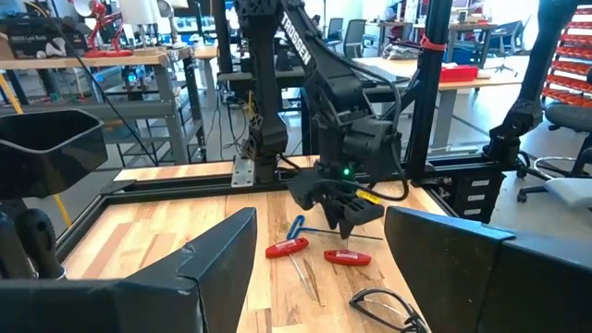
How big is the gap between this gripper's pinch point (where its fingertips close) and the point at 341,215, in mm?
370

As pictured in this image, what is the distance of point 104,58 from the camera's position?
175.7 centimetres

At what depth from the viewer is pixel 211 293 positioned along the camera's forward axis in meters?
0.065

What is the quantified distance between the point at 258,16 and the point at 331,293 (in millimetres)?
484

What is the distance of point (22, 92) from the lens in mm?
2843

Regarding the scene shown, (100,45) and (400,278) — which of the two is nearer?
(400,278)

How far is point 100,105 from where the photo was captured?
1.982 metres

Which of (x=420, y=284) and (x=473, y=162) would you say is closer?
(x=420, y=284)

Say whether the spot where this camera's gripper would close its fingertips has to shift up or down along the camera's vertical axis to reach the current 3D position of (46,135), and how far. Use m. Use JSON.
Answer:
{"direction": "up", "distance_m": 0.055}

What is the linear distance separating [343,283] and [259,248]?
0.532ft

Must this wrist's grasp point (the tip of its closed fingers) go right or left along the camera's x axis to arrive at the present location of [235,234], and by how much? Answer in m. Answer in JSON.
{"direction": "left", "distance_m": 0.027}

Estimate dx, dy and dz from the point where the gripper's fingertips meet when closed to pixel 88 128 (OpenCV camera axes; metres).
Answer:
(-0.232, -0.063, 0.204)

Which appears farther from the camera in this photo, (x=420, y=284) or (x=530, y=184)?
(x=530, y=184)

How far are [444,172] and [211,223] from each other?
0.560m

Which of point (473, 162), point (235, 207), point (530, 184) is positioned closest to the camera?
point (235, 207)

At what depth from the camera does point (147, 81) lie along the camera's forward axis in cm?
230.6

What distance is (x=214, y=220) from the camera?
0.613 metres

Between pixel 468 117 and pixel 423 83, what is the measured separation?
3420 millimetres

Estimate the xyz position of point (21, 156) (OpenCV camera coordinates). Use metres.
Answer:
(-0.216, -0.010, 0.232)

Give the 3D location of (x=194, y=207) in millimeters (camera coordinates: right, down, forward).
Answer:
(-227, 84, 656)

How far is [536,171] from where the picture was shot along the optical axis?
2.121 meters

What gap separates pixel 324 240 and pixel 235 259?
0.486 m

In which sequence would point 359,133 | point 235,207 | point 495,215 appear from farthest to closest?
point 495,215 → point 235,207 → point 359,133

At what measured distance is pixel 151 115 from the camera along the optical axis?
2.014 metres

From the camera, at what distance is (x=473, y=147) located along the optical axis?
279.0 centimetres

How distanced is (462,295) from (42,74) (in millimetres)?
3278

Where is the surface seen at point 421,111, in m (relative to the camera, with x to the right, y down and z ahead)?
(0.269, -0.127, 0.655)
